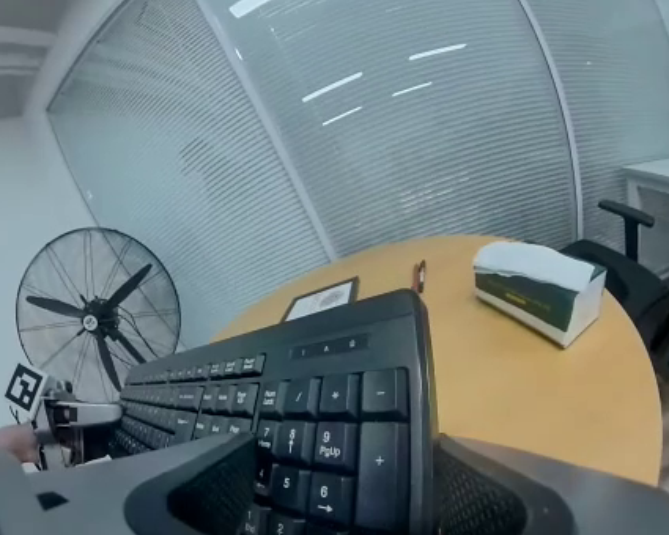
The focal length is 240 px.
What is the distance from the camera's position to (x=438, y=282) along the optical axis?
0.452 metres

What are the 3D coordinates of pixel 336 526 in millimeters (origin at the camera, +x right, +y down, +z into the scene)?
(0, 97, 57)

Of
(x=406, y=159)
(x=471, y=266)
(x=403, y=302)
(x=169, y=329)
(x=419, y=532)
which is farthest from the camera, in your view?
(x=169, y=329)

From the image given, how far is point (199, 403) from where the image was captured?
0.381 feet

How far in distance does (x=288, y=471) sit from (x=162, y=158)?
1208 mm

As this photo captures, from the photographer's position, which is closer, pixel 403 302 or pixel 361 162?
pixel 403 302

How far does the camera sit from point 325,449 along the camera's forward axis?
0.263ft

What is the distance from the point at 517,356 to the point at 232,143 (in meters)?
1.041

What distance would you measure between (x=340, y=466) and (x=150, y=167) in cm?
126.8

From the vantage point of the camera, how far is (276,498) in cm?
7.4

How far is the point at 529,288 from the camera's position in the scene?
232 mm

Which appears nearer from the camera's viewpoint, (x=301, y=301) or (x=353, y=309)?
(x=353, y=309)

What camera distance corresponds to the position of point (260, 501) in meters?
0.075

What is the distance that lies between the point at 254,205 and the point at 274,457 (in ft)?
3.149

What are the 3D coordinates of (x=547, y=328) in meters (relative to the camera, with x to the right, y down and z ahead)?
(0.250, 0.059, 0.216)

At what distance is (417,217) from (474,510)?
920 millimetres

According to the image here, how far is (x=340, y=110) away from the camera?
0.784 meters

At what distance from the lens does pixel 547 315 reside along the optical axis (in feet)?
0.702

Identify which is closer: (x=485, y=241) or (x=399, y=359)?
(x=399, y=359)

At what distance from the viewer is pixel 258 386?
108mm

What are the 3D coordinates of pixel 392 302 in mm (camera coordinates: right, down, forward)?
(27, 16, 109)

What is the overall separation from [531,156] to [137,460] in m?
1.165

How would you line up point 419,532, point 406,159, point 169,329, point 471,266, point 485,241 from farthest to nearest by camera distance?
point 169,329, point 406,159, point 485,241, point 471,266, point 419,532
